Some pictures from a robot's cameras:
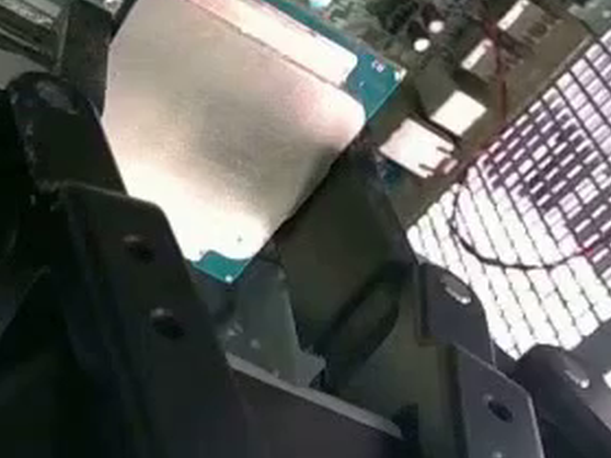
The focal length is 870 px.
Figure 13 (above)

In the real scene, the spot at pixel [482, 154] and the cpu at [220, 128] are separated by 19 centimetres, point to point.
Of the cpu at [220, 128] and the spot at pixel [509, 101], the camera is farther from the spot at pixel [509, 101].
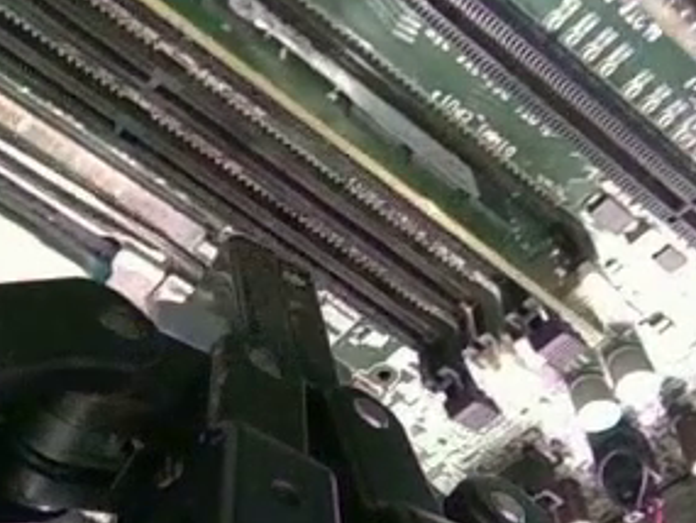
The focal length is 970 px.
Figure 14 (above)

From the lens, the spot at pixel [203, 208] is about 18 centimetres away.
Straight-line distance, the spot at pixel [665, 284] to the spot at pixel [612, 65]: 5 centimetres.
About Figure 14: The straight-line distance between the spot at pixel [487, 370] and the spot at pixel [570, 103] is 5 centimetres.
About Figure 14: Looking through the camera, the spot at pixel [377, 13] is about 16 centimetres away.
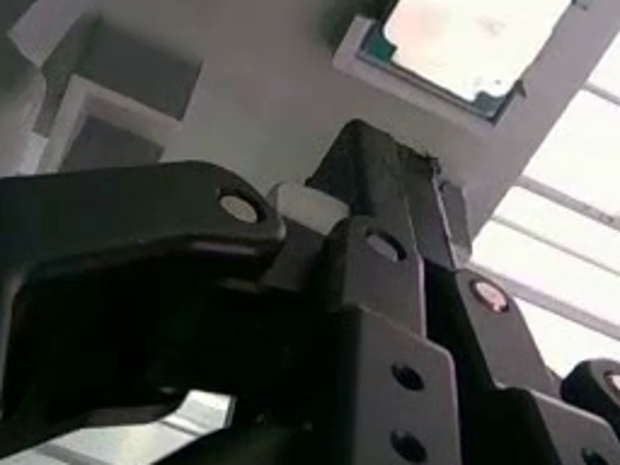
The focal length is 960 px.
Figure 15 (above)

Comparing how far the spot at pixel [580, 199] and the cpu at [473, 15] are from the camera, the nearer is the cpu at [473, 15].
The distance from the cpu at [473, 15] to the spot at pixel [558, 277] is 11 centimetres.
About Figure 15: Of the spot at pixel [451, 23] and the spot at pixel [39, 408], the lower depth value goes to the spot at pixel [39, 408].
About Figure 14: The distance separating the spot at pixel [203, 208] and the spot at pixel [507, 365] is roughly 6 centimetres.
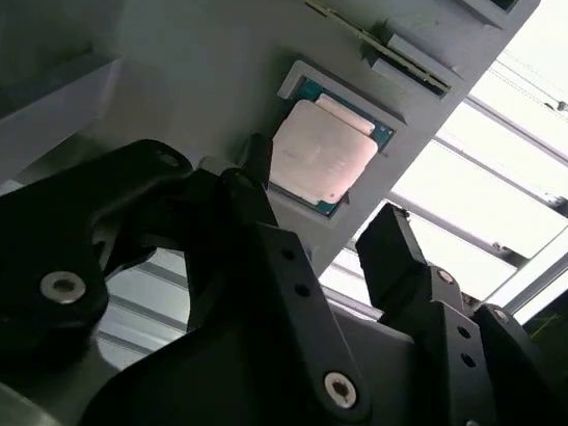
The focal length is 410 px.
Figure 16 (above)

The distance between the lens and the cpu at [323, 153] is 19 centimetres.
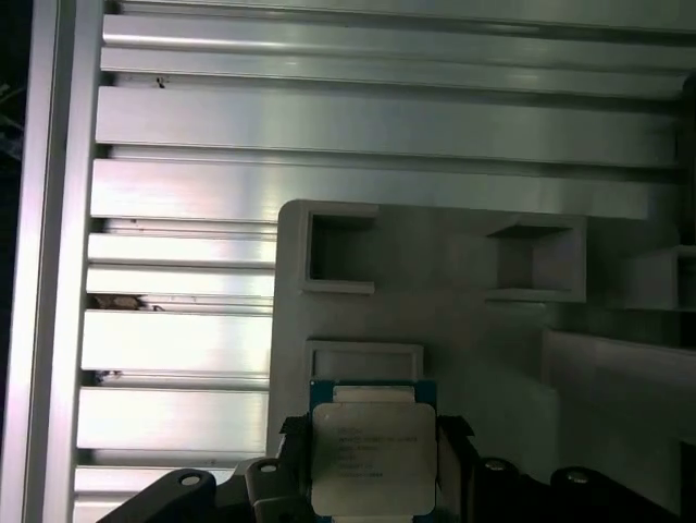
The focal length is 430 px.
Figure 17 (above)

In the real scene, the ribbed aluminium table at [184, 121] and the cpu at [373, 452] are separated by 19 centimetres, point to point.
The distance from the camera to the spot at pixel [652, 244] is 23 centimetres.
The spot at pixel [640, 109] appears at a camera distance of 24 centimetres.
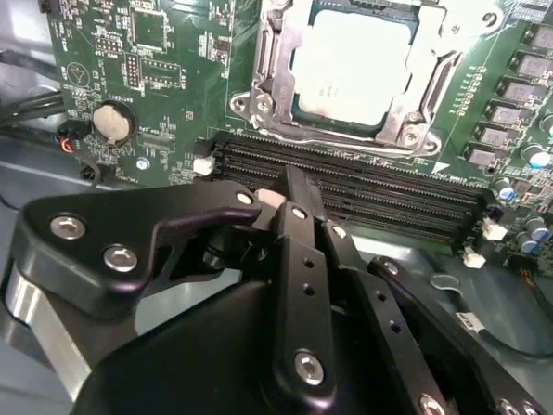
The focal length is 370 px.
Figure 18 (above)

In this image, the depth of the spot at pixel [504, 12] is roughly 14 centimetres.
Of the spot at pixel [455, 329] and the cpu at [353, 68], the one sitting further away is the cpu at [353, 68].
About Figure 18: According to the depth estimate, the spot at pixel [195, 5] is 16 centimetres from the camera.
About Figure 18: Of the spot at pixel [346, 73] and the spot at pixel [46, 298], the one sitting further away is the spot at pixel [346, 73].
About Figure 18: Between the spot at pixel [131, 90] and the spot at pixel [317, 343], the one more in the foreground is the spot at pixel [317, 343].
